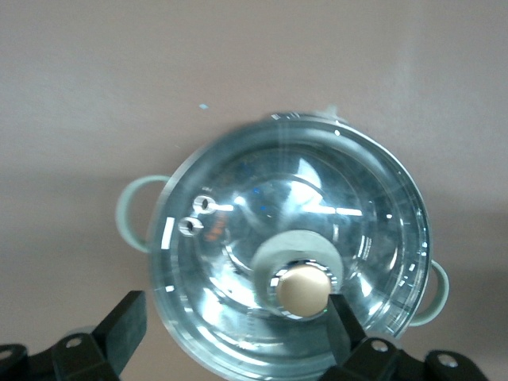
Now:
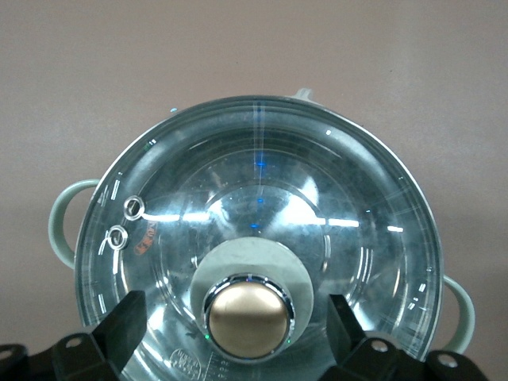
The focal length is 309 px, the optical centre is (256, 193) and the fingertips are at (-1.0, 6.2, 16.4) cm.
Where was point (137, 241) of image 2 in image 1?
[206, 230]
